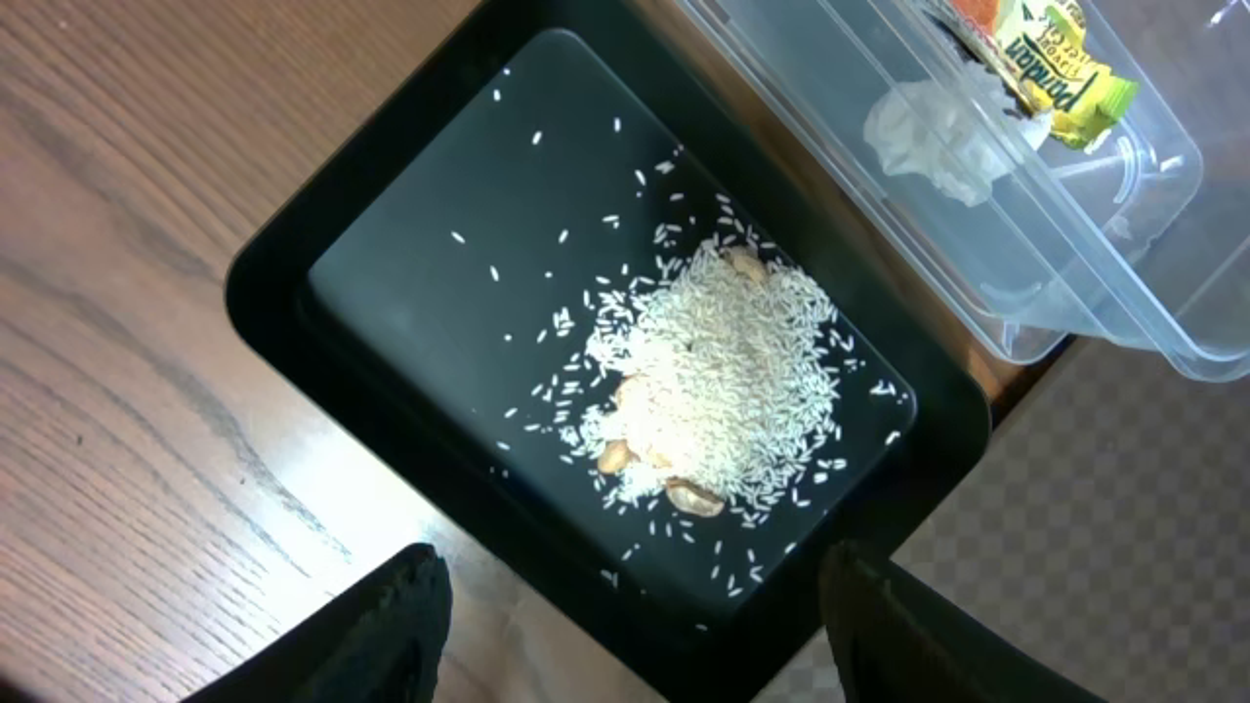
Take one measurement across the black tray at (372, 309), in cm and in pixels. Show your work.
True size ~ 20.2 cm
Edge pixels: (453, 518), (784, 180)
Size in pixels = sqrt((784 - 453)**2 + (518 - 180)**2) = 473 px
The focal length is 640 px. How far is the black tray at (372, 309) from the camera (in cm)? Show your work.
Distance from the camera = focal length * true size / size in pixels = 640 * 20.2 / 473 = 27.3 cm
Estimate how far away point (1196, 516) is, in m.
0.330
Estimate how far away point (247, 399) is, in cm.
27.0
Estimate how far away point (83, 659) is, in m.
0.274
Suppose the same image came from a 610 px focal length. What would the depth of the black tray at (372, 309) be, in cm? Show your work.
Distance from the camera = focal length * true size / size in pixels = 610 * 20.2 / 473 = 26.1 cm
